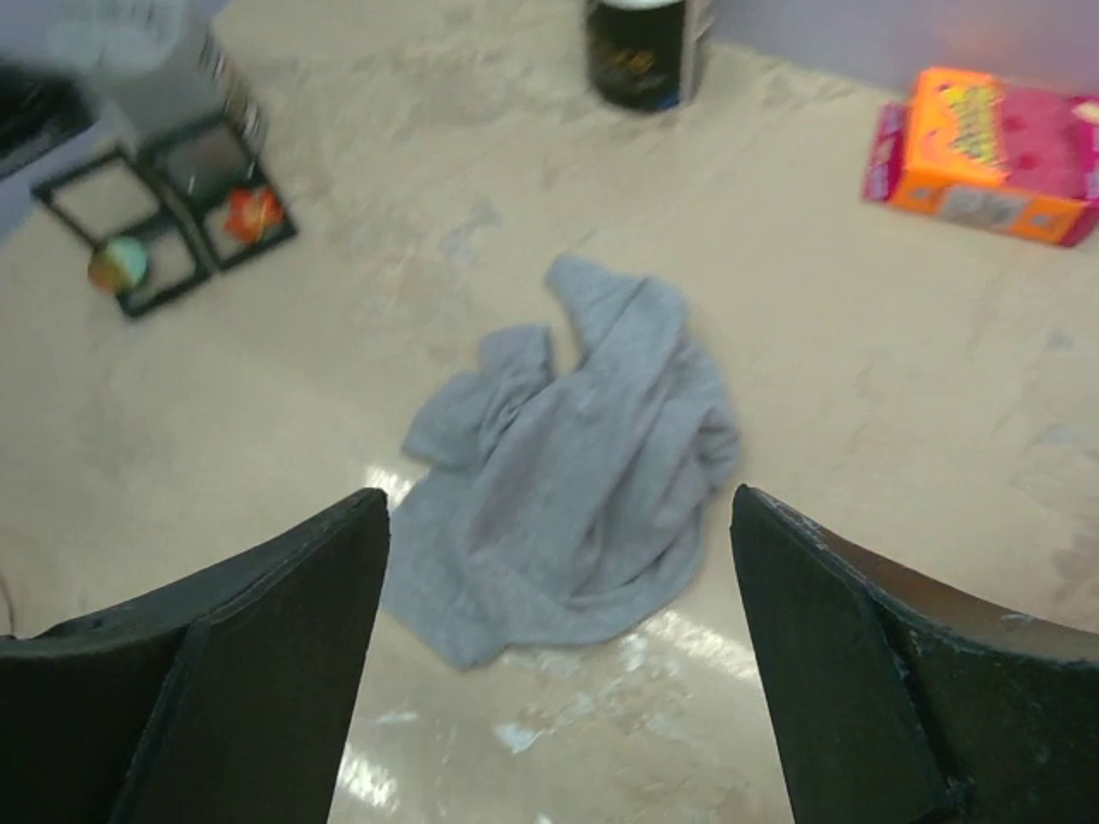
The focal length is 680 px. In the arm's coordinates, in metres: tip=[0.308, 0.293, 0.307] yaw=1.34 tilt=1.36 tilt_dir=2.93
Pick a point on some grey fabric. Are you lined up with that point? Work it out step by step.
Grey fabric: at (552, 524)
Going straight down, the gripper lands at: (607, 669)
Offset right in the picture ≈ -0.029 m
Offset up in the picture ≈ 0.077 m
Picture right, in the arm's axes = (cos(yaw), sin(yaw)) = (cos(1.34), sin(1.34)) = (0.229, 0.973)
Picture up, in the arm's axes = (-sin(yaw), cos(yaw)) = (-0.973, 0.229)
Move = offset right × picture right + offset up × picture up = -0.029 × (0.229, 0.973) + 0.077 × (-0.973, 0.229) = (-0.082, -0.011) m
Goal = tip + move = (0.308, 0.293) + (-0.082, -0.011) = (0.226, 0.282) m
Length of the move = √((-0.082)² + (-0.011)²) = 0.083 m
Lined up (within 0.02 m)? 0.083 ≥ 0.02, so no
